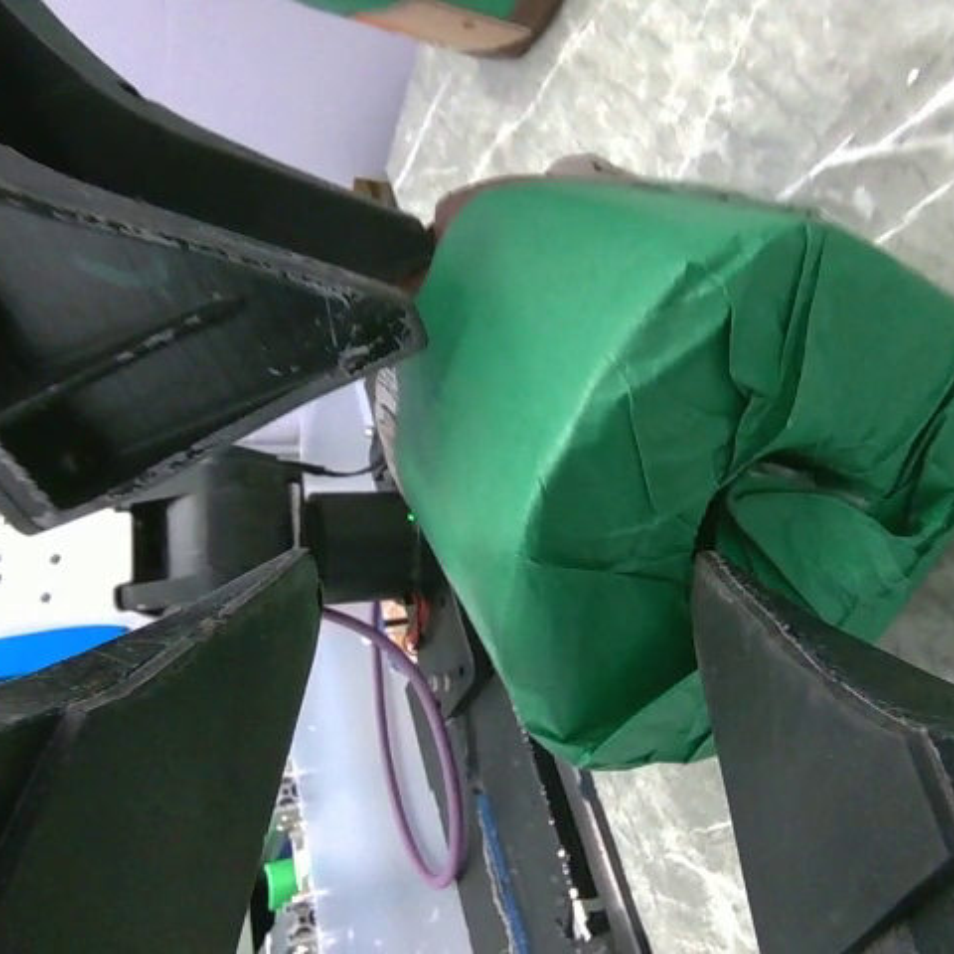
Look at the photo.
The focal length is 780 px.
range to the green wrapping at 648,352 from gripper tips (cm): 5.1
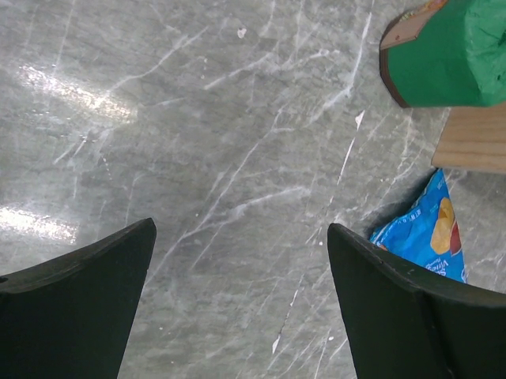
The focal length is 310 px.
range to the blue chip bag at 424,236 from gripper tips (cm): 34.3
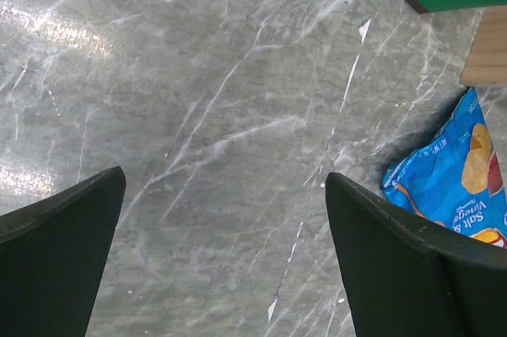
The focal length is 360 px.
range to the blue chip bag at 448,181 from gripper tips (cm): 32.1
